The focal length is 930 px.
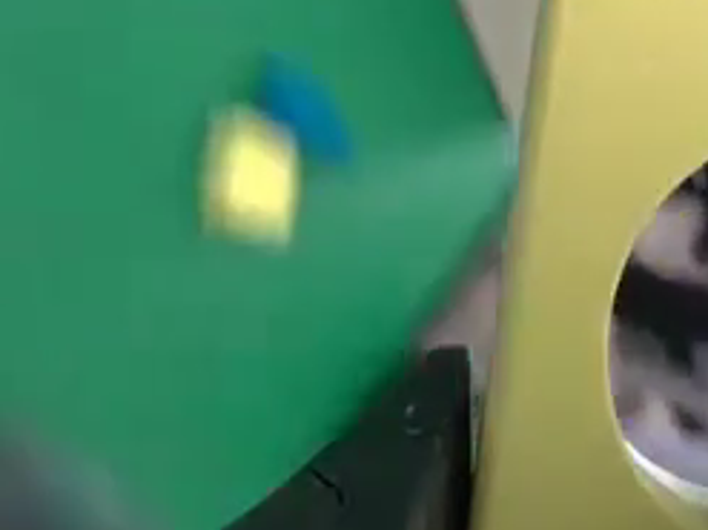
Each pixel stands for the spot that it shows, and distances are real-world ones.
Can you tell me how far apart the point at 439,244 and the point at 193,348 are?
0.483ft

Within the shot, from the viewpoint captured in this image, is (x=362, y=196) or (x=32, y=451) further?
(x=362, y=196)

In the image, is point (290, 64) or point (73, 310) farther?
point (290, 64)

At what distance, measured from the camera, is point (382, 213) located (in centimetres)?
40.9

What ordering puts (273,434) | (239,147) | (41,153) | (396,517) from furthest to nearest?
1. (273,434)
2. (239,147)
3. (41,153)
4. (396,517)

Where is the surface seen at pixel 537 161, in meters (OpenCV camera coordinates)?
(0.017, -0.010, 0.084)

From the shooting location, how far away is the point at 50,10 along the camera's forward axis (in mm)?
288

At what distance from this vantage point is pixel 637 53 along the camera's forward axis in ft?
0.272

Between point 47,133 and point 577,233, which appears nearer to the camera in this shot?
point 577,233

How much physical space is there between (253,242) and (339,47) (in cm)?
8.8

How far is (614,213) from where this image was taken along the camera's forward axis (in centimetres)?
8.2

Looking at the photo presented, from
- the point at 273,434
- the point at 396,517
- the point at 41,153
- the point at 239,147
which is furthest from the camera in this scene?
the point at 273,434

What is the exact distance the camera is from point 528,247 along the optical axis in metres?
0.084

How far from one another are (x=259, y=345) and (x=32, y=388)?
8.9 cm

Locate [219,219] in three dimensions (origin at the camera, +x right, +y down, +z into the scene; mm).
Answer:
(-46, -17, 342)

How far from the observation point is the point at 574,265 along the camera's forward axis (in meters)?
0.083

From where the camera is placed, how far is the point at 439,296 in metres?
0.449

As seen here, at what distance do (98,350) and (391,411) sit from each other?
0.798 feet

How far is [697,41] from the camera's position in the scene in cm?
8.2

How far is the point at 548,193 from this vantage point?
83 mm

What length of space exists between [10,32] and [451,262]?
0.769 ft

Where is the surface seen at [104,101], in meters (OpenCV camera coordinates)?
(-0.076, -0.051, 0.304)

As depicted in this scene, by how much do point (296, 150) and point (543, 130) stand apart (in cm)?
28.1
